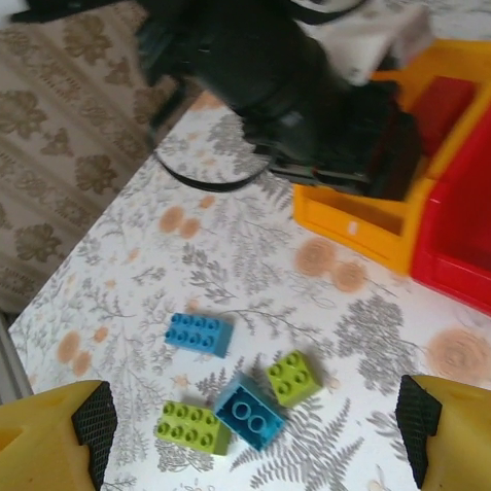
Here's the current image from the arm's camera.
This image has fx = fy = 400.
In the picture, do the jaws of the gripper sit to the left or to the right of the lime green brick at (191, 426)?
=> Right
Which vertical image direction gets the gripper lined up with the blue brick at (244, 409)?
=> Down
